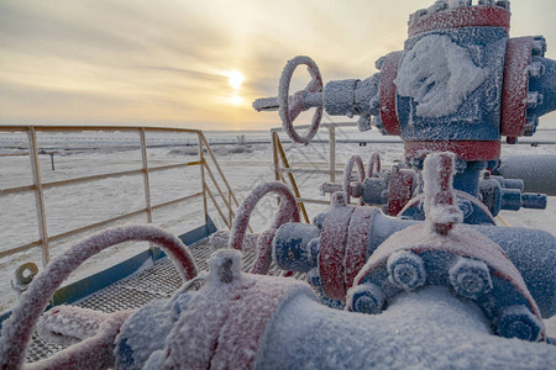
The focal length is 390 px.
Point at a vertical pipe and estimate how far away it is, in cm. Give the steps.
Location: (38, 194)
Edge pixels: (31, 126), (46, 264)
Span in pixels = √((46 - 31)² + (264 - 126)²) = 139 px
True span ≈ 100.0 cm
Depth = focal length · true span / span in pixels = 390 · 100.0 / 139 = 280.6 cm
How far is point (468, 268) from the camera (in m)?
1.129
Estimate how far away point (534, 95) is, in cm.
191.2
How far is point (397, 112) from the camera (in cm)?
217.8
